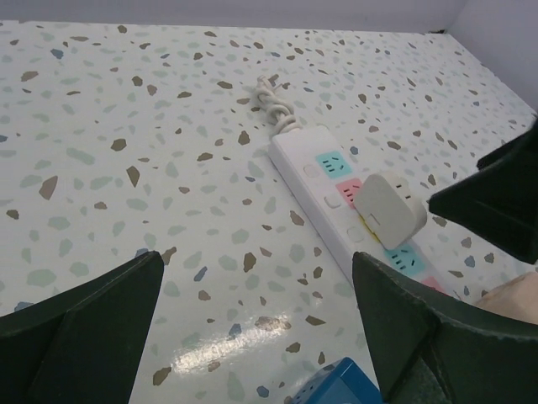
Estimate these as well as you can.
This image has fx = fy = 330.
Operator: From the wrist camera's view, if the gripper slides right, is it moving away from or toward the power strip seen at (322,178)?
Robot: Toward.
Operator: Sweeping left in the camera image, does the gripper travel toward or away from the power strip seen at (322,178)?
Robot: Away from.
